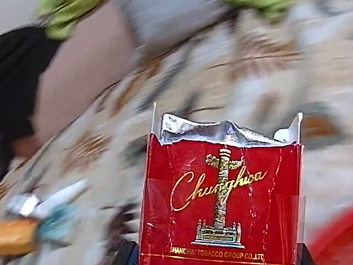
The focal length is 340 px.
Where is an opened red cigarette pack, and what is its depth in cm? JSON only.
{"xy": [218, 255], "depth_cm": 10.3}
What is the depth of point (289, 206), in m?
0.11
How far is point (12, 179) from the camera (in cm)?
74.6
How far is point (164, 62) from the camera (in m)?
0.68
